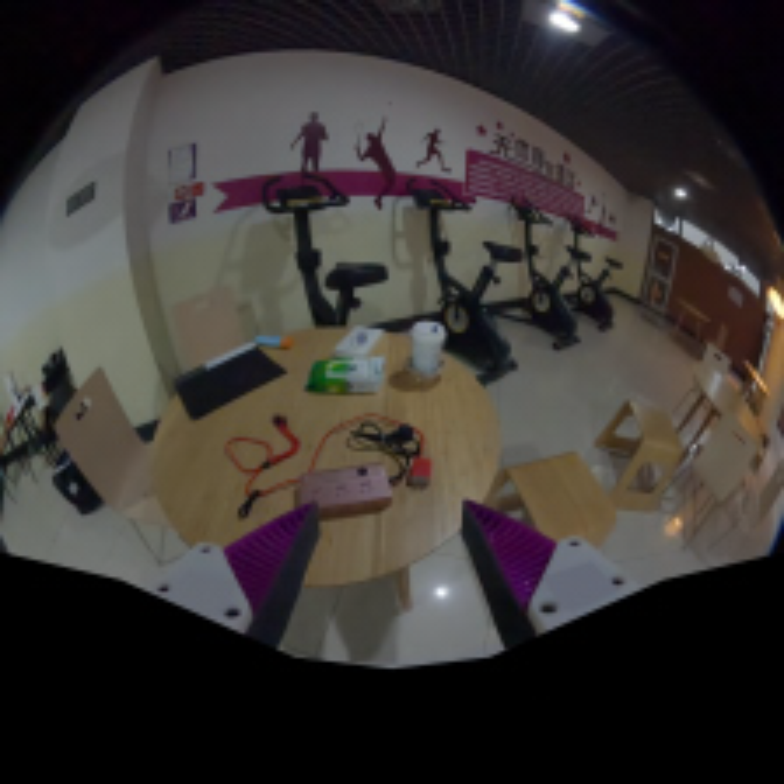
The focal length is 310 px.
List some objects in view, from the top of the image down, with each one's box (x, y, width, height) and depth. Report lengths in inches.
1. black exercise bike: [262, 172, 126, 154], 57.3 in
2. black exercise bike: [406, 178, 116, 207], 89.5 in
3. black exercise bike: [494, 200, 87, 150], 116.8 in
4. black exercise bike: [567, 217, 56, 115], 141.3 in
5. wooden chair: [175, 287, 73, 84], 55.9 in
6. white cup: [410, 322, 34, 56], 29.6 in
7. black laptop: [175, 343, 112, 77], 33.6 in
8. green tissue pack: [304, 357, 81, 39], 30.9 in
9. black cable: [346, 420, 74, 66], 24.9 in
10. wooden chair: [483, 452, 133, 94], 35.7 in
11. small red box: [406, 458, 24, 28], 22.3 in

